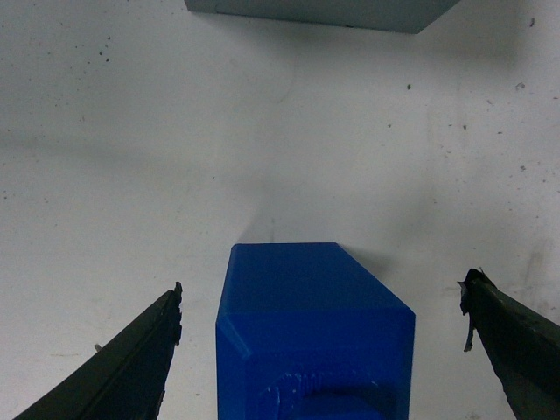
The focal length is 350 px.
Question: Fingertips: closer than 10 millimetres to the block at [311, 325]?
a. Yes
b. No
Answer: b.

